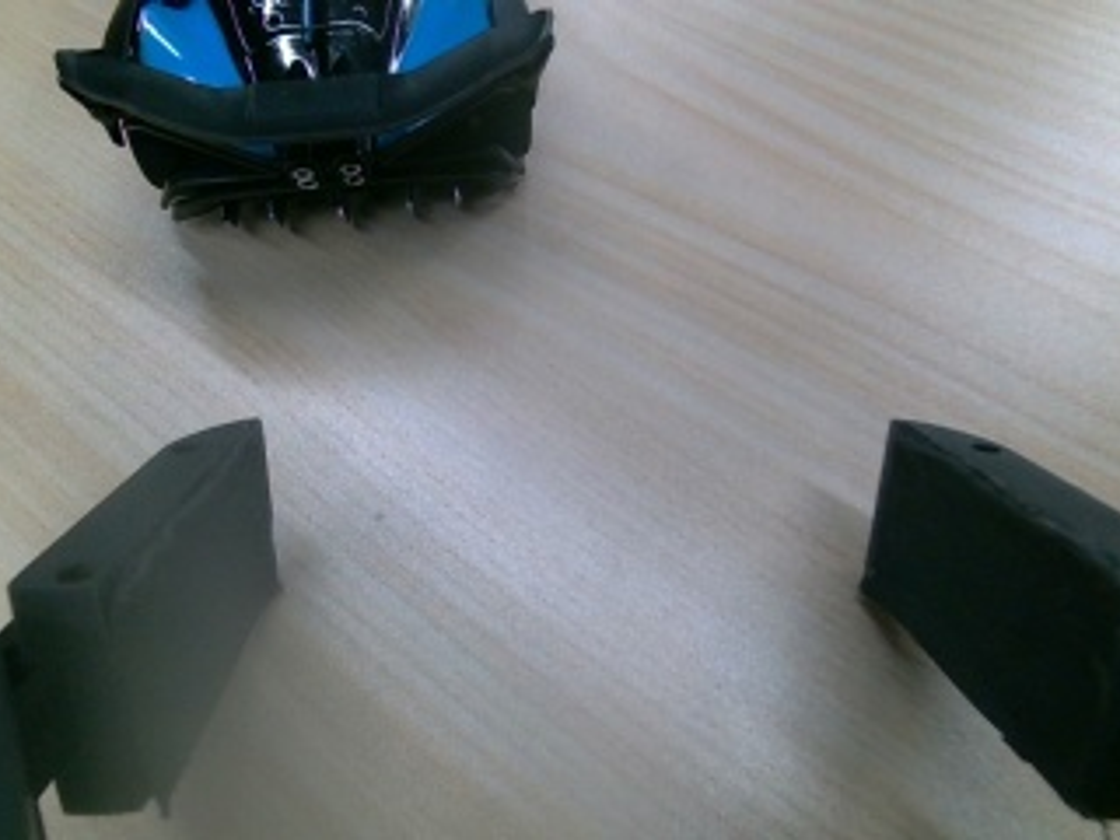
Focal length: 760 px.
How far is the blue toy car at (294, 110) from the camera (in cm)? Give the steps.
Physical size ≈ 6.9 cm
Opposite edges: (89, 110), (530, 110)
Size in pixels = 530 - 89 = 441 px
Depth = focal length * physical size / size in pixels = 760 * 6.9 / 441 = 11.9 cm
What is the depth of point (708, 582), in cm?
10.3
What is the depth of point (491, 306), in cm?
12.5
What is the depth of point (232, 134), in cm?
11.0
